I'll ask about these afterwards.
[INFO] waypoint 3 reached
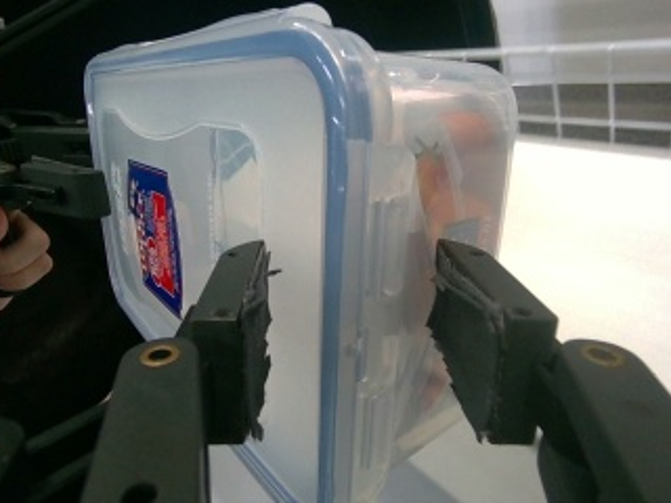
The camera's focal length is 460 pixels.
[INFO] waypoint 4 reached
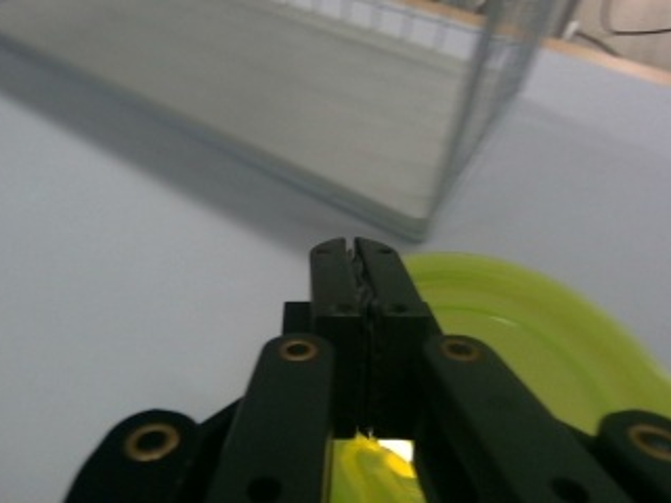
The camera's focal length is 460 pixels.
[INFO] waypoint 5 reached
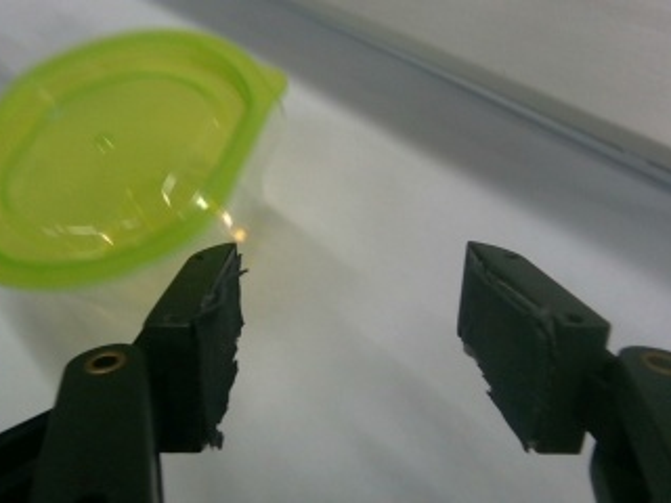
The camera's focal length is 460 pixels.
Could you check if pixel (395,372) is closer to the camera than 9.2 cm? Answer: no
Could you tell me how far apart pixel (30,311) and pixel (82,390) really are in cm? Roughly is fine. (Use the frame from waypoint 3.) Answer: 28
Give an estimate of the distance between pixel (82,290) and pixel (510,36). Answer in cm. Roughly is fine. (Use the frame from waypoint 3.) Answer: 171
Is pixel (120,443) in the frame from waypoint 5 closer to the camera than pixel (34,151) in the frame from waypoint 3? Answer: yes
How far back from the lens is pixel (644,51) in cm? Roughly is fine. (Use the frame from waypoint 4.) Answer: 151
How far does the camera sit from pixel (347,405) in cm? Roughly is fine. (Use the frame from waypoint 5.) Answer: 15
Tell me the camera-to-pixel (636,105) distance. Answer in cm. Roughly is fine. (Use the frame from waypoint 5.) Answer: 18
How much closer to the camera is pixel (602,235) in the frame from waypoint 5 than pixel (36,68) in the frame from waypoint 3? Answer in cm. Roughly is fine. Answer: 83
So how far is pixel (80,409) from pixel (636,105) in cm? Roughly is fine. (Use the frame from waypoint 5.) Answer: 21
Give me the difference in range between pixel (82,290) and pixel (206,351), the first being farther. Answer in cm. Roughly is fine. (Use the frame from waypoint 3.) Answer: 117
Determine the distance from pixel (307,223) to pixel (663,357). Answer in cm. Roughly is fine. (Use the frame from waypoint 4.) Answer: 18
